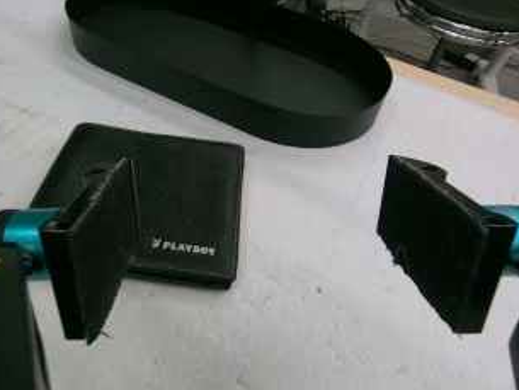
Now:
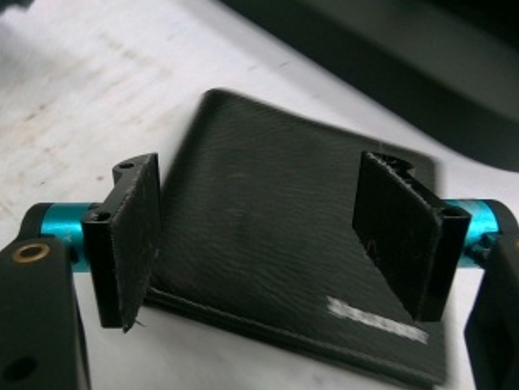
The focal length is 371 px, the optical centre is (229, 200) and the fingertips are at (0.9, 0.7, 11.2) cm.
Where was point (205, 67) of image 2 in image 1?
[82, 111]
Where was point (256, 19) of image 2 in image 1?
[120, 73]
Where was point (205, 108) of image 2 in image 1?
[74, 137]
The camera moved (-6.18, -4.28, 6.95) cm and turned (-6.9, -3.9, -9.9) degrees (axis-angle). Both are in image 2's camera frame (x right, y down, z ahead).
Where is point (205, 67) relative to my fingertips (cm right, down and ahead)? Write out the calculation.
In image 1: (82, 111)
Lens distortion: small
Without the rotation = (82, 111) rotated by (6.9, 3.9, 9.9) degrees = (127, 42)
Parallax in x = 127 - 205 = -78 px
Pixels from centre = 127 - 229 = -102 px
Depth = (focal length * move right - pixels from centre * move ahead) / parallax = (371 * (-6.18) - (-102) * 6.95) / (-78) = (-2292.78 - (-708.9)) / (-78) = -1583.88 / (-78) = 20.3 cm
Right of the camera = (x - centre x) * depth / focal length = (205 - 229) * 20.3 / 371 = -1.3 cm
Down from the camera = (y - centre y) * depth / focal length = (67 - 200) * 20.3 / 371 = -7.3 cm
Offset = (right, down, depth) - fingertips = (-1.3, -7.3, 20.3) - (0.9, 0.7, 11.2) = (-2.2, -8.0, 9.1) cm
Between the fingers? no
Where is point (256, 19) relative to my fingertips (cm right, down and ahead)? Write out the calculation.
In image 1: (120, 73)
Lens distortion: small
Without the rotation = (120, 73) rotated by (6.9, 3.9, 9.9) degrees = (170, 8)
Parallax in x = 170 - 256 = -86 px
Pixels from centre = 170 - 229 = -59 px
Depth = (focal length * move right - pixels from centre * move ahead) / parallax = (371 * (-6.18) - (-59) * 6.95) / (-86) = (-2292.78 - (-410.05)) / (-86) = -1882.73 / (-86) = 21.9 cm
Right of the camera = (x - centre x) * depth / focal length = (256 - 229) * 21.9 / 371 = 1.6 cm
Down from the camera = (y - centre y) * depth / focal length = (19 - 200) * 21.9 / 371 = -10.7 cm
Offset = (right, down, depth) - fingertips = (1.6, -10.7, 21.9) - (0.9, 0.7, 11.2) = (0.7, -11.4, 10.7) cm
Between the fingers? no
